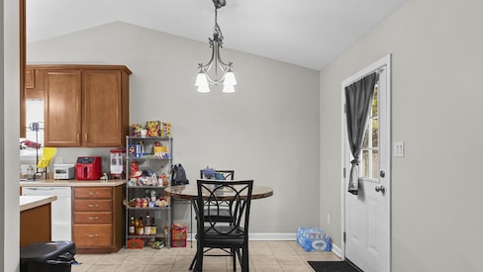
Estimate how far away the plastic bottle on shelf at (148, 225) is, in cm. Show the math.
Edge pixels: (148, 212), (147, 235)
Actual size ~ 31.4 cm
Size in the image = sqrt((148 - 147)**2 + (235 - 212)**2) = 23 px
Focal length ~ 330 px
Depth = focal length * actual size / size in the image = 330 * 31.4 / 23 = 450.5 cm
